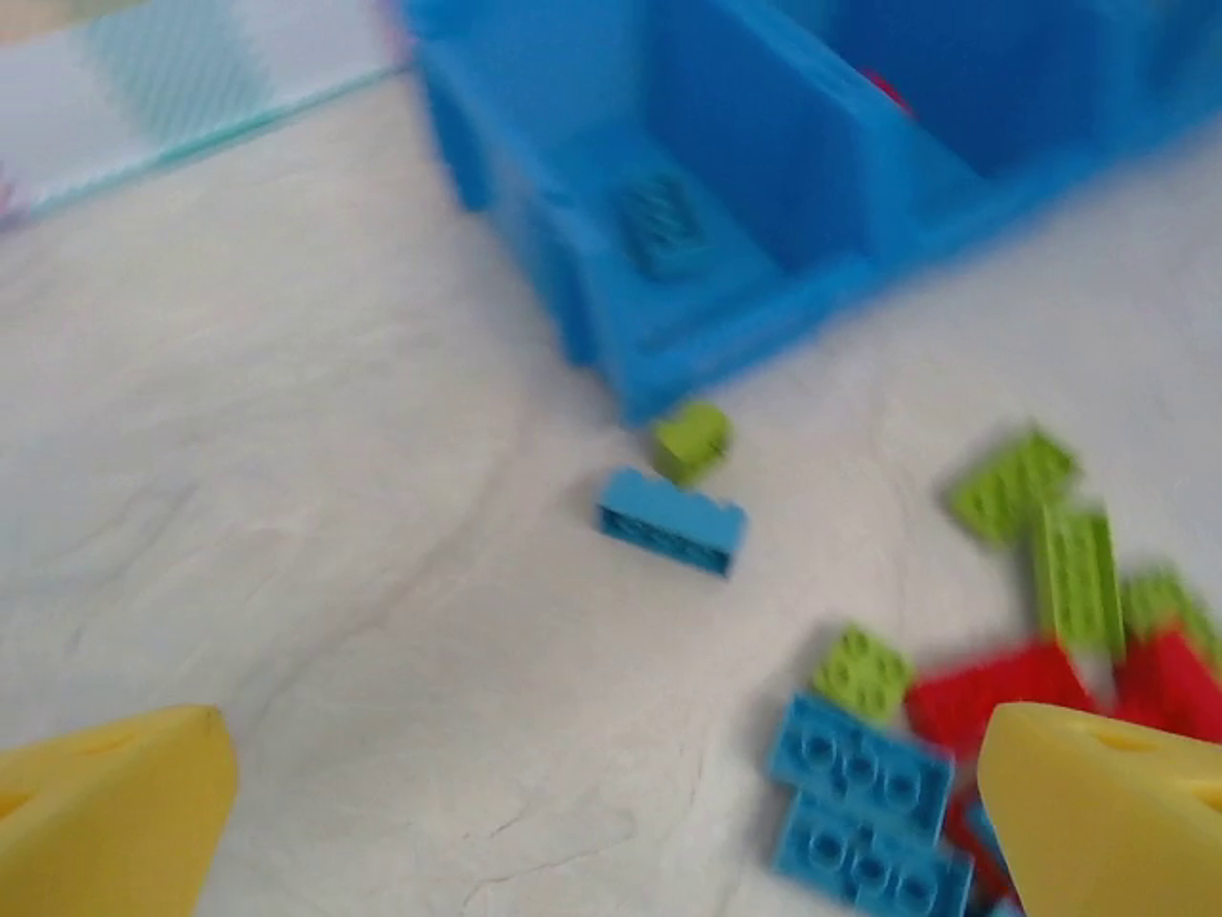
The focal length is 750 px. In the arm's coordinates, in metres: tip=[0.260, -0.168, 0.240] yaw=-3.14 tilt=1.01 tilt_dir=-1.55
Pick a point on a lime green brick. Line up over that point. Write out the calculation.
Lime green brick: at (1072, 539)
Going straight down, the gripper lands at: (621, 864)
Offset right in the picture ≈ 0.201 m
Offset up in the picture ≈ 0.124 m
Picture right, in the arm's axes = (cos(yaw), sin(yaw)) = (cos(-3.14), sin(-3.14)) = (-1.000, -0.002)
Picture up, in the arm's axes = (-sin(yaw), cos(yaw)) = (0.002, -1.000)
Move = offset right * picture right + offset up * picture up = 0.201 * (-1.000, -0.002) + 0.124 * (0.002, -1.000) = (-0.201, -0.124) m
Goal = tip + move = (0.260, -0.168) + (-0.201, -0.124) = (0.059, -0.292) m
Length of the move = sqrt((-0.201)^2 + (-0.124)^2) = 0.236 m
Already lined up (within 0.02 m)? 0.236 >= 0.02, so no
